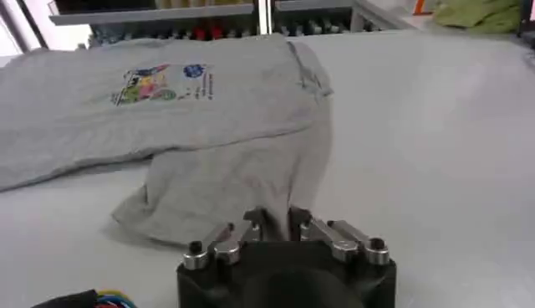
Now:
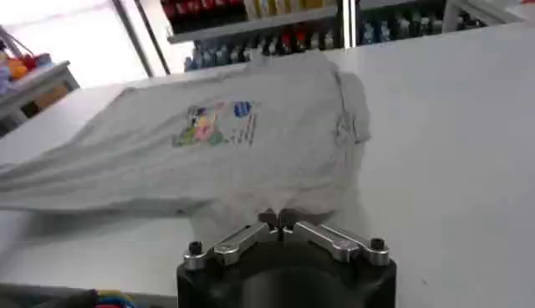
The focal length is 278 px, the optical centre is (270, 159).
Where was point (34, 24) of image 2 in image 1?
out of view
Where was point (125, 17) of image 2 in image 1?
out of view
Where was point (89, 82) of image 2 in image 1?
out of view
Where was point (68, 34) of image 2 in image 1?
out of view
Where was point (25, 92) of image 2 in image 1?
out of view
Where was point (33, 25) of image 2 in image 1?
out of view
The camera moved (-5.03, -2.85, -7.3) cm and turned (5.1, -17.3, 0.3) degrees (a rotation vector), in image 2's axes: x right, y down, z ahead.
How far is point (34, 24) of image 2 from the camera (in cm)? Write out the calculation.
Same point in image 1: out of view, so can't triangulate
Estimated depth: about 230.7 cm
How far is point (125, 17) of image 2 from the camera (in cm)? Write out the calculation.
Same point in image 1: out of view, so can't triangulate
Estimated depth: about 207.5 cm
